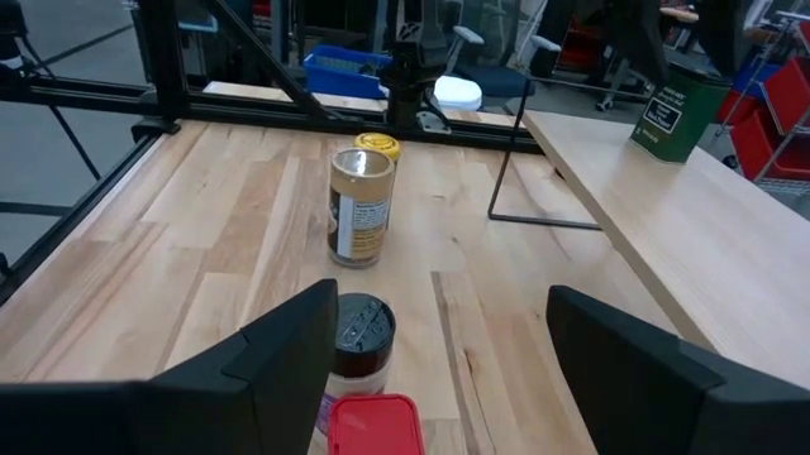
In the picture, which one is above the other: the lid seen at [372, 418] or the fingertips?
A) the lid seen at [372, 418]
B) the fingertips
B

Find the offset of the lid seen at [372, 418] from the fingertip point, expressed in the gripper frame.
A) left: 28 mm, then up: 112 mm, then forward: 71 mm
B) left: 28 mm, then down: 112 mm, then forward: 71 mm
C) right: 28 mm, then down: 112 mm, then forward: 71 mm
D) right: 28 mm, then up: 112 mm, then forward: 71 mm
B

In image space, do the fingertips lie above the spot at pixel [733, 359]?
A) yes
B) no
A

